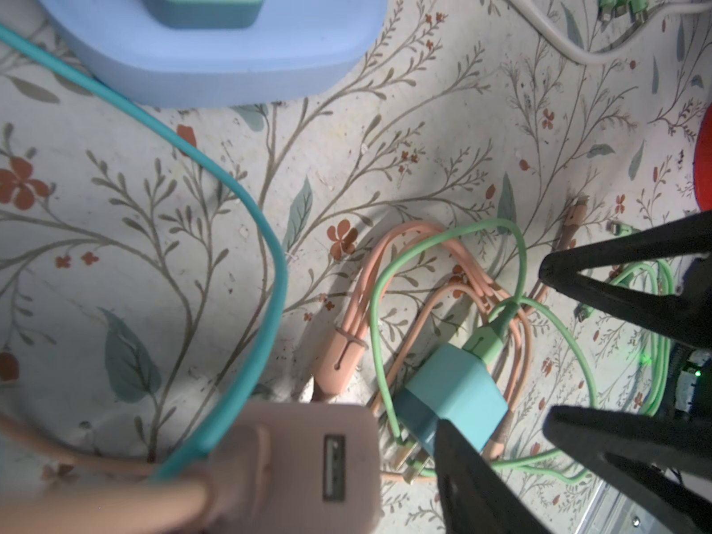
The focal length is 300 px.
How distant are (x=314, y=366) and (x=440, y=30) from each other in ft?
0.521

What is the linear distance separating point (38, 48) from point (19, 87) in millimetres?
13

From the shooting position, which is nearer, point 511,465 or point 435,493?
point 435,493

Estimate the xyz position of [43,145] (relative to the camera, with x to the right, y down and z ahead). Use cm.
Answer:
(-9.3, -3.4, 8.2)

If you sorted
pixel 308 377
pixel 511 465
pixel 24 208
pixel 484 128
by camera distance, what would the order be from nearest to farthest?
1. pixel 24 208
2. pixel 308 377
3. pixel 484 128
4. pixel 511 465

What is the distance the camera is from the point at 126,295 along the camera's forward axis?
0.314 feet

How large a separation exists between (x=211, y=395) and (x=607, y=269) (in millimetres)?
283

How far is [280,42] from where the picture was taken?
0.271 ft

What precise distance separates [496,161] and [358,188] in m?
0.089

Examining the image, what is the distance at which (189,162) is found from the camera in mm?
101

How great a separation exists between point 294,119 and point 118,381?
11.0 centimetres

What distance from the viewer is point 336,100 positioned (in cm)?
12.5

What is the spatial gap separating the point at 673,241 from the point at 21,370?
0.239 meters

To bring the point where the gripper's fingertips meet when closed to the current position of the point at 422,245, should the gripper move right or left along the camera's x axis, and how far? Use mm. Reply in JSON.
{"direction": "right", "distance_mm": 36}

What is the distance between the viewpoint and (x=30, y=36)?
0.078m

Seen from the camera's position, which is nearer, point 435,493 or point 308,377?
point 308,377

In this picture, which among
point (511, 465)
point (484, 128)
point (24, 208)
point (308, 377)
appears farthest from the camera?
point (511, 465)

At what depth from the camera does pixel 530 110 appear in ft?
0.600

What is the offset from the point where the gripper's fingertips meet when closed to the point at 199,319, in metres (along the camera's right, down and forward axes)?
(-0.050, -0.032, 0.014)

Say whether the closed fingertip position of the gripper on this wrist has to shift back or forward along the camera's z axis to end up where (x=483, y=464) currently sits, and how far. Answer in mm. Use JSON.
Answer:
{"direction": "back", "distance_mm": 17}

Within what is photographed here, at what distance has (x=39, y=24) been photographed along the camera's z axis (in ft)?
0.258

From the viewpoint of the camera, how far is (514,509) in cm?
6.5

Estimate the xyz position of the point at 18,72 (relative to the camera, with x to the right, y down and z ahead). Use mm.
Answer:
(-96, -52, 78)

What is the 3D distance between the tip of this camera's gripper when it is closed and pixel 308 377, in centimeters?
4.0

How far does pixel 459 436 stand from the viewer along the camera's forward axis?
8.7cm

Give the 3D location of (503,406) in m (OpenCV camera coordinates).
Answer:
(0.073, 0.065, 0.156)
